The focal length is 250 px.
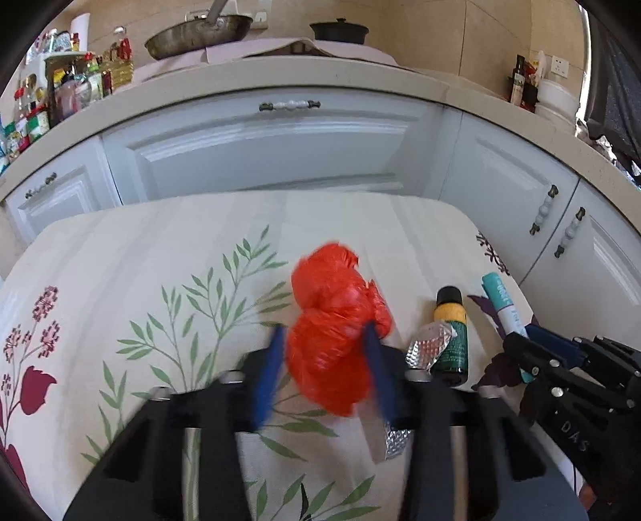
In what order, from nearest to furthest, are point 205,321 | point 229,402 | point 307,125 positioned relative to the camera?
1. point 229,402
2. point 205,321
3. point 307,125

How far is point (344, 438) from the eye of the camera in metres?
0.104

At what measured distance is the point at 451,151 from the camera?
0.535m

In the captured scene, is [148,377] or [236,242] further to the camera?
[236,242]

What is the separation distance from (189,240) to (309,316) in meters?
0.162

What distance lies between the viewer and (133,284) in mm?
165

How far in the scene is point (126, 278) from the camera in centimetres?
16.9

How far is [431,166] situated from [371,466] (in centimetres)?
72.0

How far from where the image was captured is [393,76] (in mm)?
390

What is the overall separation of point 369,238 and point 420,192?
1.872 feet

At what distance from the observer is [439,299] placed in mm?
158

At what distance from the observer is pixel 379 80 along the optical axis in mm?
392

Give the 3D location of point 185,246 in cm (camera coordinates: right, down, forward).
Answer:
(-13.0, -2.1, 20.3)

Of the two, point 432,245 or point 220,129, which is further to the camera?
point 220,129

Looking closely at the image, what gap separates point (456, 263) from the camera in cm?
20.4

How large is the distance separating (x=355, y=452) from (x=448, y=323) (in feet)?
0.303

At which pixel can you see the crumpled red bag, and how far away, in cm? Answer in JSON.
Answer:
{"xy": [333, 317], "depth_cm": 11.3}

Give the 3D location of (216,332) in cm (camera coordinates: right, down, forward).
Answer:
(-7.0, 4.1, 14.5)
